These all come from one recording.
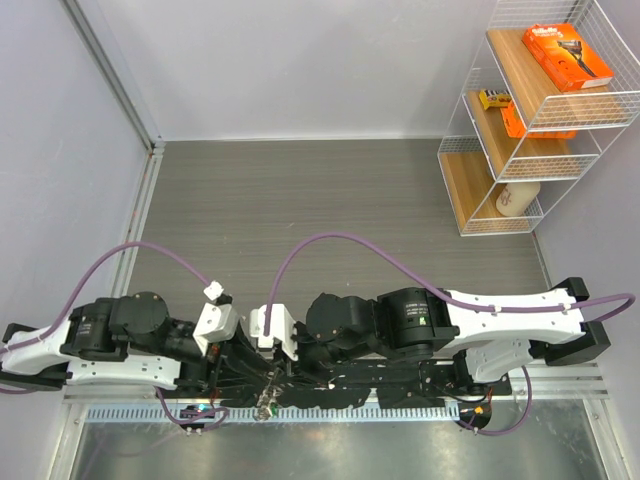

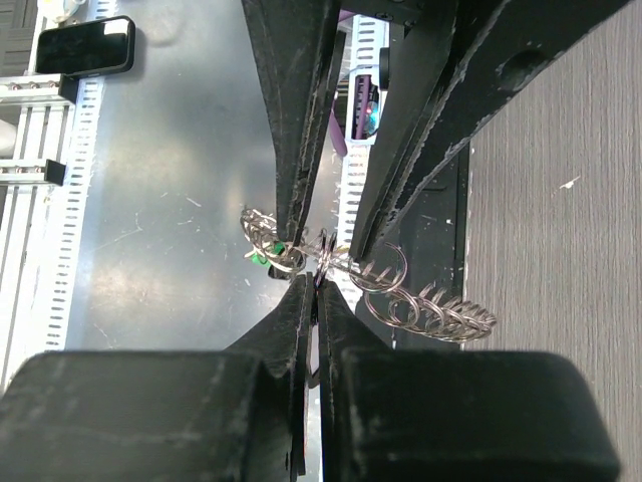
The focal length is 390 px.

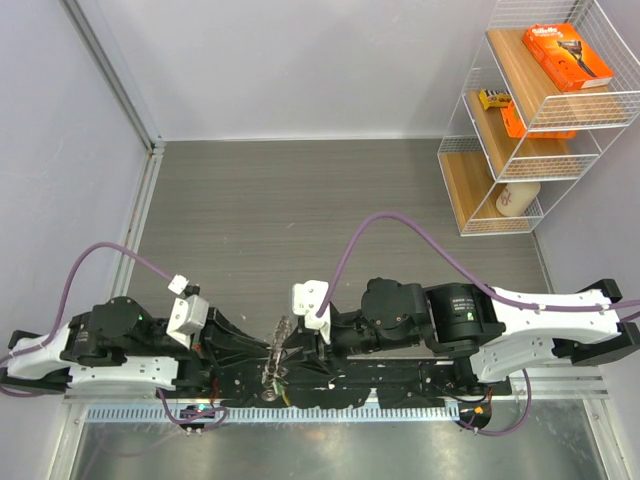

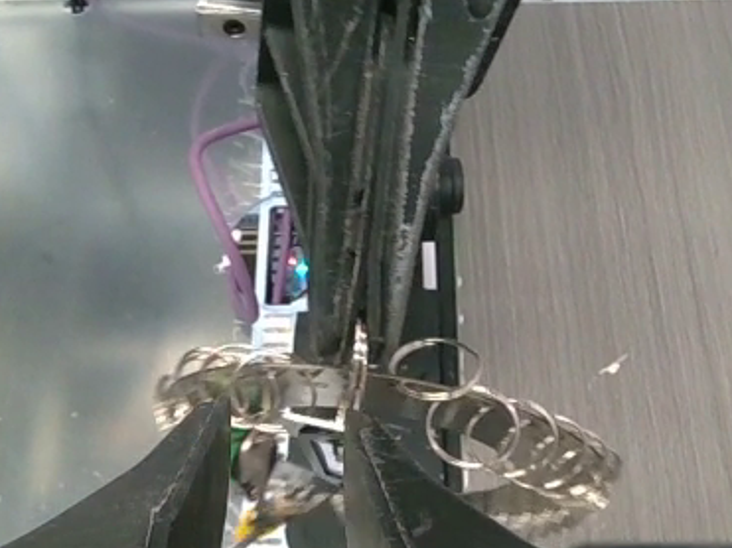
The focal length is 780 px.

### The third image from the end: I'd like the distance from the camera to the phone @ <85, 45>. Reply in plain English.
It's 52.2 cm away.

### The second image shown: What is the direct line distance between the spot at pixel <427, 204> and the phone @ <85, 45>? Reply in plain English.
My estimate is 49.5 cm.

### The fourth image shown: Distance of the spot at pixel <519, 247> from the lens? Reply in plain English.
The spot at pixel <519, 247> sits about 56.0 cm away.

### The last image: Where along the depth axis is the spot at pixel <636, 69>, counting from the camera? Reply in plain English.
It's 63.3 cm away.

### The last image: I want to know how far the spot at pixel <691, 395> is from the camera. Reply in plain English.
Approximately 51.2 cm.

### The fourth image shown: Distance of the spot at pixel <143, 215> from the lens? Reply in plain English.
The camera is 57.1 cm from the spot at pixel <143, 215>.

